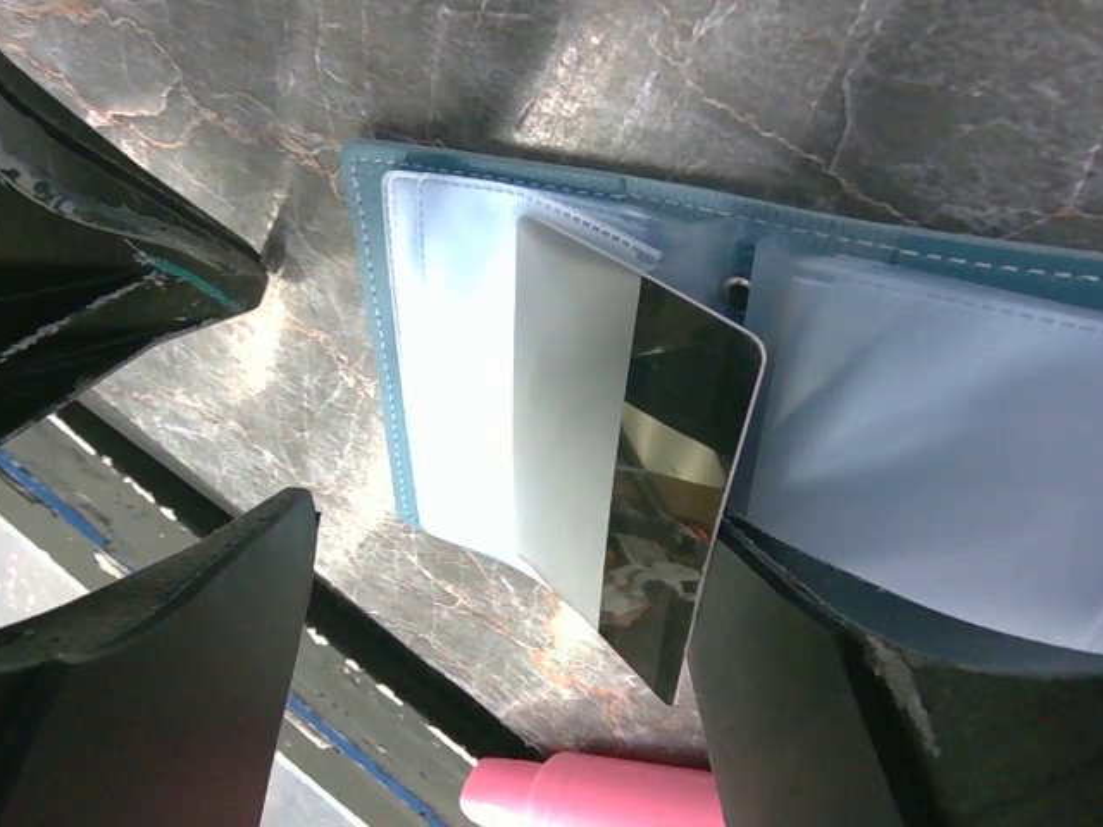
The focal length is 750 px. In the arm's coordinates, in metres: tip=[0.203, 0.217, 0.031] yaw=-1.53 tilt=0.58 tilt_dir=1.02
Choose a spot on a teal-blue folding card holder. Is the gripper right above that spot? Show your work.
Teal-blue folding card holder: pixel (976, 414)
Going straight down, the gripper lands at: (509, 479)
Error right in the image ≈ 0.075 m
Error up in the image ≈ 0.037 m
Image right, in the arm's axes = (cos(yaw), sin(yaw)) = (cos(-1.53), sin(-1.53)) = (0.041, -0.999)
Image up, in the arm's axes = (-sin(yaw), cos(yaw)) = (0.999, 0.041)
Move = error right · image right + error up · image up = 0.075 · (0.041, -0.999) + 0.037 · (0.999, 0.041) = (0.040, -0.073) m
Target = tip + move = (0.203, 0.217) + (0.040, -0.073) = (0.243, 0.144) m
Distance to move = √(0.040² + (-0.073)²) = 0.083 m
Lined up (within 0.02 m)? 0.083 ≥ 0.02, so no
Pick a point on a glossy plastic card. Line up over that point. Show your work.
Glossy plastic card: pixel (676, 481)
Going straight down, the gripper lands at: (509, 479)
Error right in the image ≈ 0.038 m
Error up in the image ≈ 0.022 m
Image right, in the arm's axes = (cos(yaw), sin(yaw)) = (cos(-1.53), sin(-1.53)) = (0.041, -0.999)
Image up, in the arm's axes = (-sin(yaw), cos(yaw)) = (0.999, 0.041)
Move = error right · image right + error up · image up = 0.038 · (0.041, -0.999) + 0.022 · (0.999, 0.041) = (0.024, -0.037) m
Target = tip + move = (0.203, 0.217) + (0.024, -0.037) = (0.227, 0.180) m
Distance to move = √(0.024² + (-0.037)²) = 0.044 m
Lined up before the move (within 0.02 m)? 0.044 ≥ 0.02, so no
